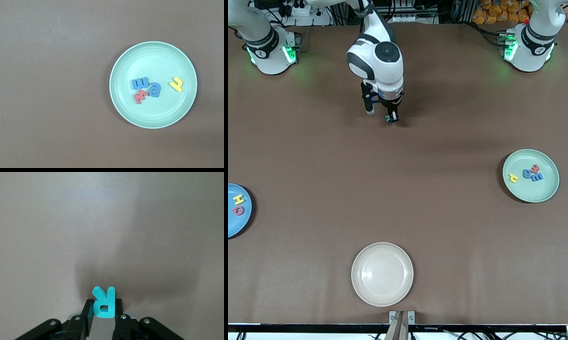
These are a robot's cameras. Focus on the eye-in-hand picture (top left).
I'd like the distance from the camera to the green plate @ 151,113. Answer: approx. 0.594 m
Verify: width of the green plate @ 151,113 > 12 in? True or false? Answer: false
